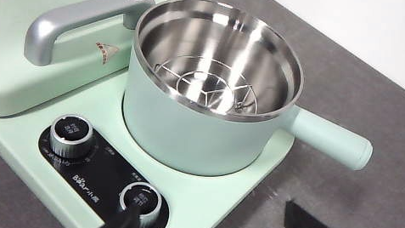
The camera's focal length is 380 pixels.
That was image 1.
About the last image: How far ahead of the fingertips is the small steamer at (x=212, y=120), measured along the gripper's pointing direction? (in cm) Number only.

17.2

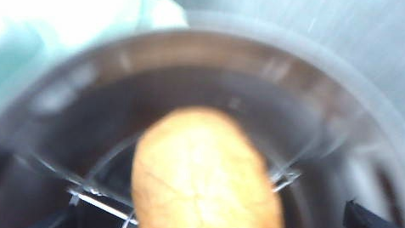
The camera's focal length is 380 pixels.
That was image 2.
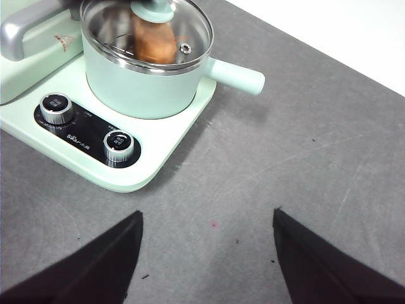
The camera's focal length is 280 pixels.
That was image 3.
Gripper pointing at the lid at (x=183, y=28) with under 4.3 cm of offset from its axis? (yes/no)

no

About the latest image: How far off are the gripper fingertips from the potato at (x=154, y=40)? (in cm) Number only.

28.3

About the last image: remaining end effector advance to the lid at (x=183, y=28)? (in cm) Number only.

30.5

